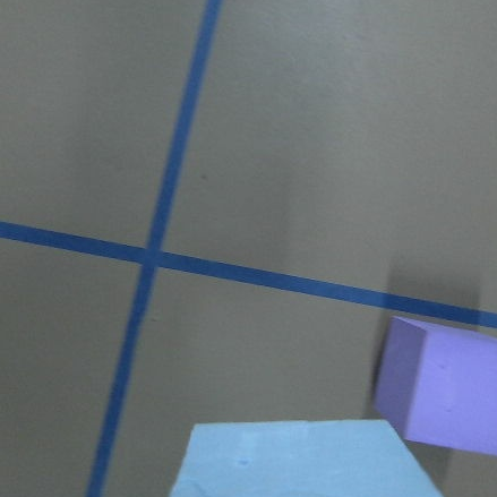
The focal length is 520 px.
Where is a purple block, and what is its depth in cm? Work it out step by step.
Position in the image: (451, 384)
Edge pixels: (440, 446), (462, 330)
Apparent size = √((462 − 440)² + (446 − 330)²) = 118 px
Real size ≈ 6.2 cm
Distance = focal length × real size / apparent size = 520 × 6.2 / 118 = 27.3 cm
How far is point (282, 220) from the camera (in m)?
0.337
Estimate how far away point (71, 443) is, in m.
0.321
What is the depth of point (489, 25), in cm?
35.3
